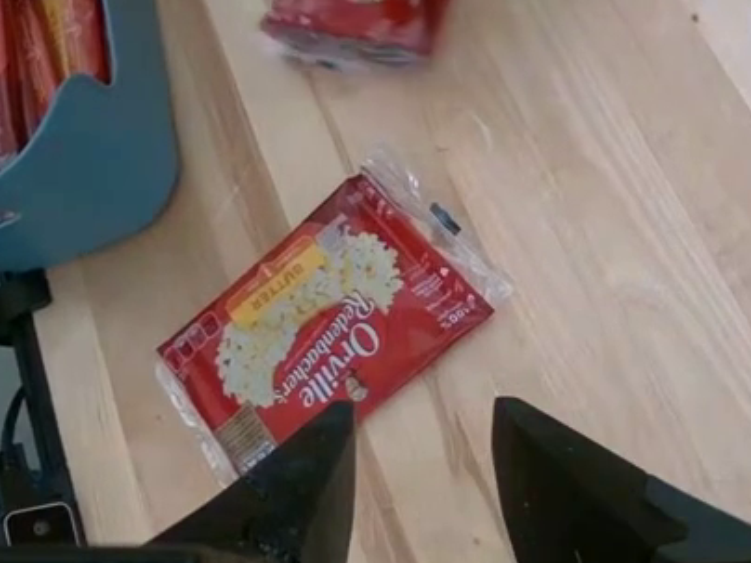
which direction should the gripper slide sideways so it gets farther from the packet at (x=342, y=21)?
a: right b: left
a: right
Quick one: is the gripper right or left of the popcorn bag at (x=357, y=300) in the frame?
a: left b: right
b: right
Measured from the packet, is the popcorn bag at (x=357, y=300) up or down in the camera frame?
a: up b: down
b: down
